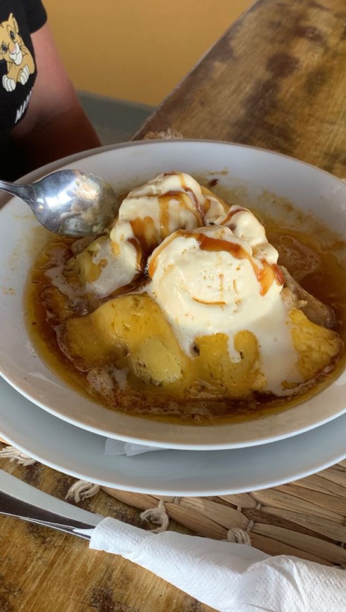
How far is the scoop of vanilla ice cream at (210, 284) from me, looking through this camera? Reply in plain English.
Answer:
The camera is separated from the scoop of vanilla ice cream at (210, 284) by 43.5 centimetres.
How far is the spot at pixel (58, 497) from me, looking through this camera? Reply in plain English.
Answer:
The camera is separated from the spot at pixel (58, 497) by 41.6 centimetres.
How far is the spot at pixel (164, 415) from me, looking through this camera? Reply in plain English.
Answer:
The camera is separated from the spot at pixel (164, 415) by 43.6 centimetres.
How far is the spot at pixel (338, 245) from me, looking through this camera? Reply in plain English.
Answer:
The camera is separated from the spot at pixel (338, 245) by 53.4 centimetres.
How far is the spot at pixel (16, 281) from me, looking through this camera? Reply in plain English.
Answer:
The camera is separated from the spot at pixel (16, 281) by 49.0 centimetres.
